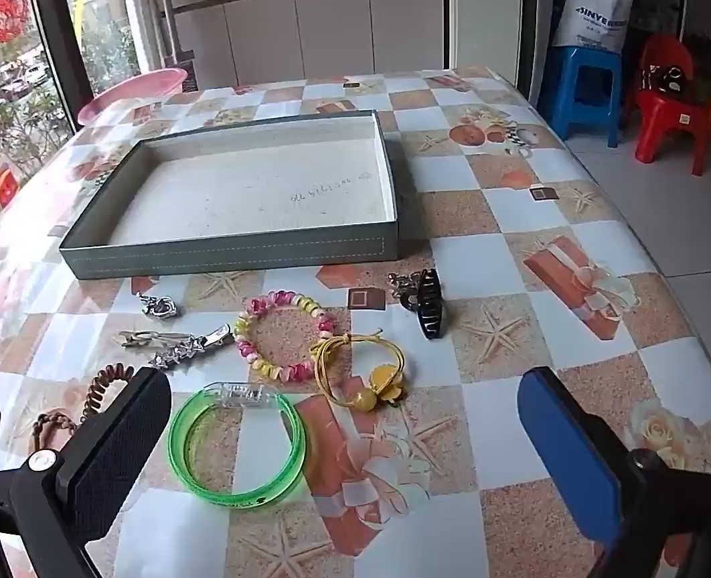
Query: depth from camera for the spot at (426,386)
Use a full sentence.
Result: The camera sees the spot at (426,386) at a depth of 23.4 centimetres.
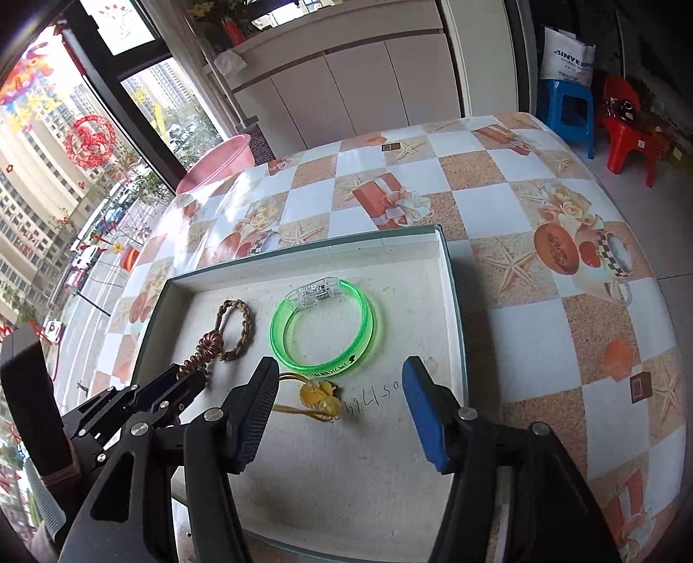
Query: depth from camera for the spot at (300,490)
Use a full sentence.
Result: The camera sees the spot at (300,490) at a depth of 13.9 centimetres.
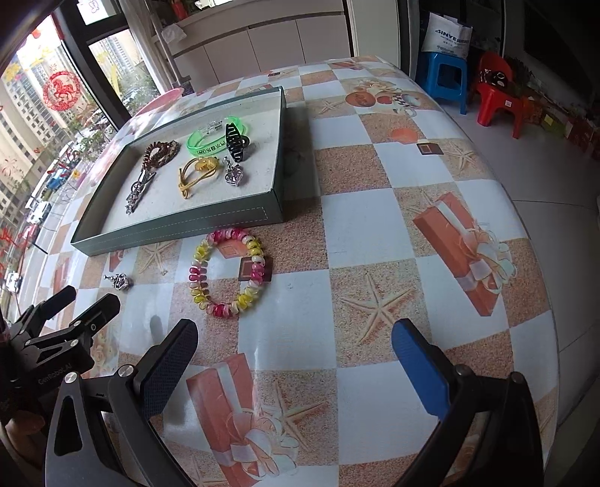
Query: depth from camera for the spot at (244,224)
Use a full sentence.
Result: The camera sees the spot at (244,224) at a depth of 18.0 centimetres.
